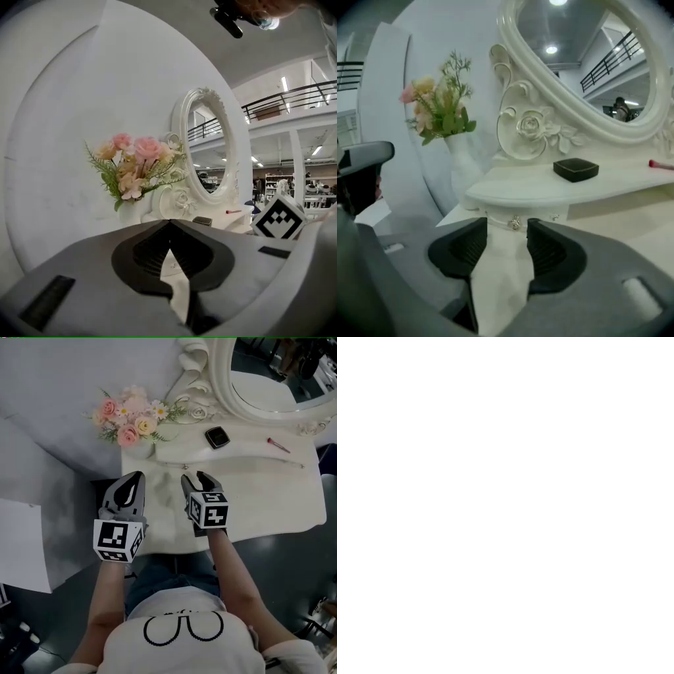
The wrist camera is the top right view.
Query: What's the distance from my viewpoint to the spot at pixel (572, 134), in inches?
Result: 7.5 inches
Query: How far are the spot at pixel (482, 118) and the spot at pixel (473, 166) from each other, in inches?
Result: 5.8 inches
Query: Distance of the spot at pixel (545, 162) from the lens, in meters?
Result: 0.233 meters
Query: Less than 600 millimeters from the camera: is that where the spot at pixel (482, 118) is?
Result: yep
